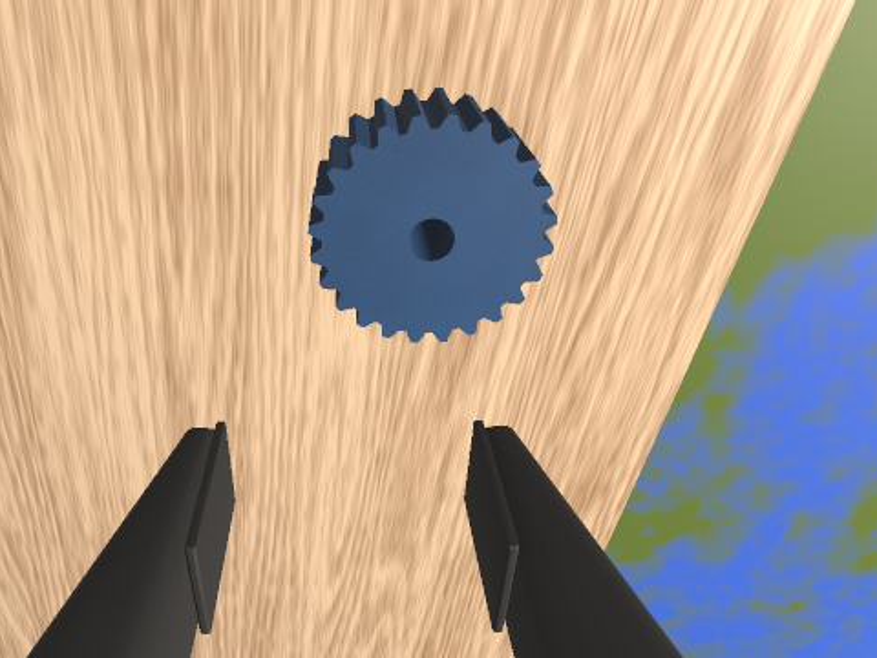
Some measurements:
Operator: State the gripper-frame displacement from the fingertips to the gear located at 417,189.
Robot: Right by 1.4 cm, then up by 2.8 cm, then forward by 5.0 cm.
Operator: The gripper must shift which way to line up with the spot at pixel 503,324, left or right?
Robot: Right.
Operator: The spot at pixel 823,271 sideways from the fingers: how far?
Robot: Right by 12.5 cm.
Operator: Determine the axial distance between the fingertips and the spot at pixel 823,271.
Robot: Approx. 7.4 cm.
